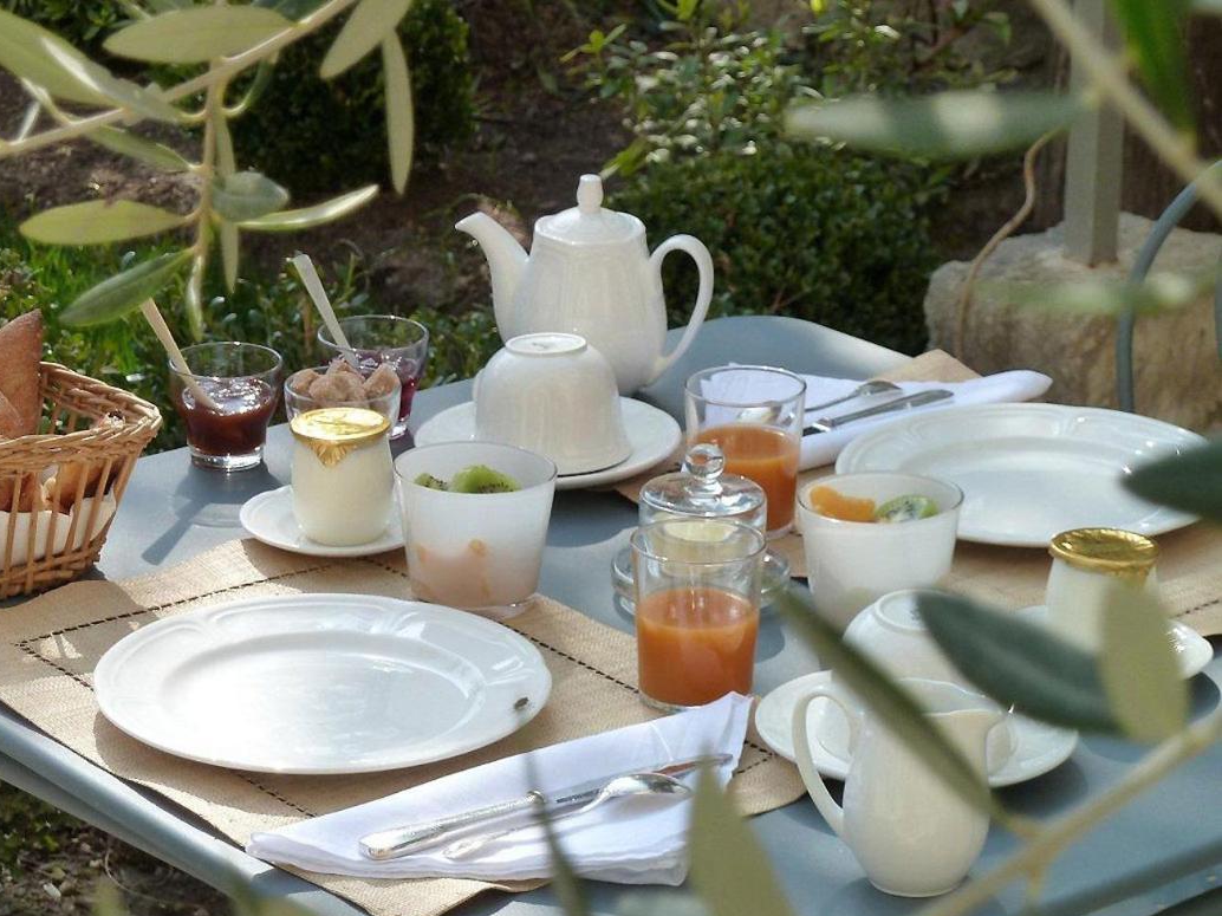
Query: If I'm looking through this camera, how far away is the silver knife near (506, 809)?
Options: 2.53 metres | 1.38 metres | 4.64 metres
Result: 1.38 metres
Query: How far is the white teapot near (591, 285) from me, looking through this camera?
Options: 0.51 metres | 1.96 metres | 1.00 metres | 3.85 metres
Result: 1.96 metres
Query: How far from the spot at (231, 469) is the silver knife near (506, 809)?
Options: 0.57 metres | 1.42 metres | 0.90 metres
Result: 0.57 metres
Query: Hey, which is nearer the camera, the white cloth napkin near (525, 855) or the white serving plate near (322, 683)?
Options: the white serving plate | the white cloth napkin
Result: the white cloth napkin
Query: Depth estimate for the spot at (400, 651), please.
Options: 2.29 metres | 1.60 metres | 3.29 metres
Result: 1.60 metres
